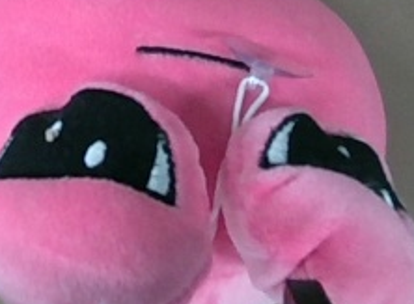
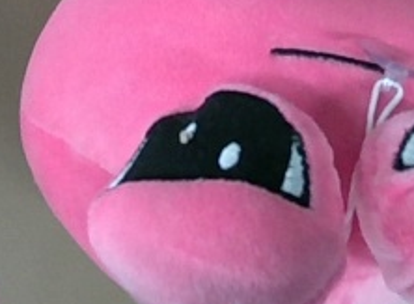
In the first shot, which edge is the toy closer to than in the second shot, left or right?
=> left
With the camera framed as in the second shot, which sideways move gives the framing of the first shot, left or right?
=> right
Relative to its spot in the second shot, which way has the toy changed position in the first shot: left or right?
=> left
